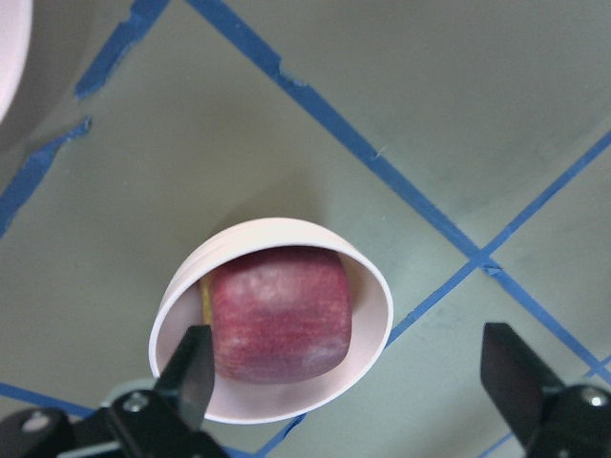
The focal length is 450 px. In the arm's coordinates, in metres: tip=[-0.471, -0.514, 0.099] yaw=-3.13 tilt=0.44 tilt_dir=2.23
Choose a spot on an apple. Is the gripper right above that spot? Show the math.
Apple: pixel (279, 310)
Going straight down, the gripper lands at: (310, 258)
Gap right in the picture ≈ -0.018 m
Gap up in the picture ≈ -0.013 m
Picture right, in the arm's axes = (cos(yaw), sin(yaw)) = (cos(-3.13), sin(-3.13)) = (-1.000, -0.012)
Picture up, in the arm's axes = (-sin(yaw), cos(yaw)) = (0.012, -1.000)
Move = gap right × picture right + gap up × picture up = -0.018 × (-1.000, -0.012) + (-0.013) × (0.012, -1.000) = (0.018, 0.013) m
Target = tip + move = (-0.471, -0.514) + (0.018, 0.013) = (-0.453, -0.501) m
Distance to move = √(0.018² + 0.013²) = 0.022 m
Lined up (within 0.02 m)? 0.022 ≥ 0.02, so no
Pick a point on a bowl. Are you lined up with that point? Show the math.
Bowl: pixel (239, 403)
Going straight down, the gripper lands at: (310, 258)
Gap right in the picture ≈ -0.042 m
Gap up in the picture ≈ -0.091 m
Picture right, in the arm's axes = (cos(yaw), sin(yaw)) = (cos(-3.13), sin(-3.13)) = (-1.000, -0.012)
Picture up, in the arm's axes = (-sin(yaw), cos(yaw)) = (0.012, -1.000)
Move = gap right × picture right + gap up × picture up = -0.042 × (-1.000, -0.012) + (-0.091) × (0.012, -1.000) = (0.041, 0.092) m
Target = tip + move = (-0.471, -0.514) + (0.041, 0.092) = (-0.430, -0.422) m
Distance to move = √(0.041² + 0.092²) = 0.101 m
Lined up (within 0.02 m)? 0.101 ≥ 0.02, so no
